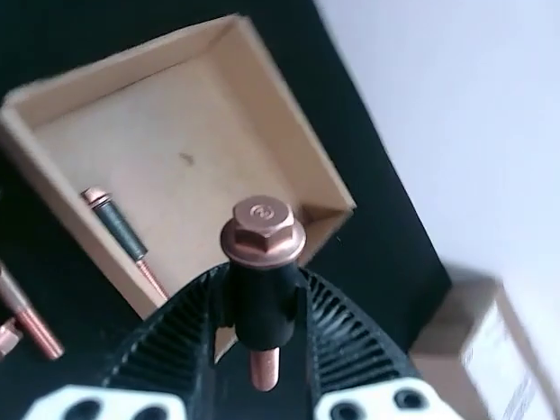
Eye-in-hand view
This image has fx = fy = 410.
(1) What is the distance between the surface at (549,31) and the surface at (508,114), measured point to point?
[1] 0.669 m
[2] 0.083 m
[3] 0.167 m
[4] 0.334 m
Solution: 2
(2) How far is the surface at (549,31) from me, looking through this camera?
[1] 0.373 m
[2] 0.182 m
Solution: 1
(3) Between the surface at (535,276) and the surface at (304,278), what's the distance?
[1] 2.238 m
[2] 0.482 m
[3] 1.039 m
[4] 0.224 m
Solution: 2
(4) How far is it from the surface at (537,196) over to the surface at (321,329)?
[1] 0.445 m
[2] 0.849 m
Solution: 1
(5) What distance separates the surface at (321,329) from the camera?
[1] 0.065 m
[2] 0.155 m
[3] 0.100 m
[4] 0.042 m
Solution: 3
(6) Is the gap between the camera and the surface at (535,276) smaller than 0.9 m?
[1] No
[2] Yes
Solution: 2
